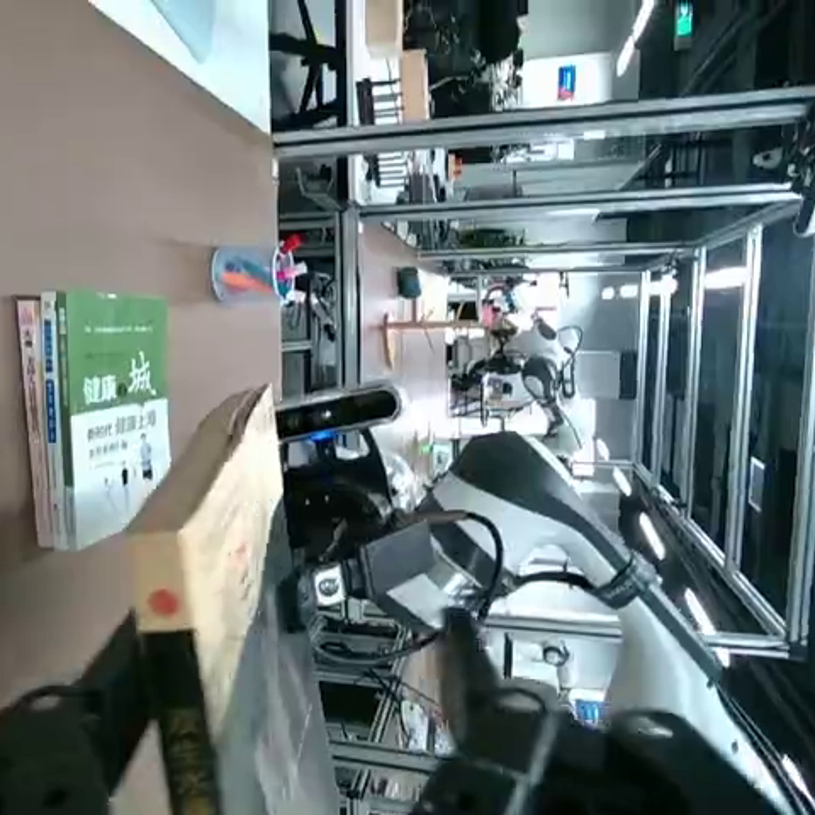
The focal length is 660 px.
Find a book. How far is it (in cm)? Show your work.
Location: (28, 309)
Endpoints: (28, 299), (41, 545)
Size in pixels = √((41 - 28)² + (545 - 299)²) = 246 px
Actual size ≈ 22.8 cm
Distance = focal length × actual size / size in pixels = 660 × 22.8 / 246 = 61.2 cm
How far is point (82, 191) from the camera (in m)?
0.671
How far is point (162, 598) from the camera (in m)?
0.115
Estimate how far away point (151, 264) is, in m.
0.803
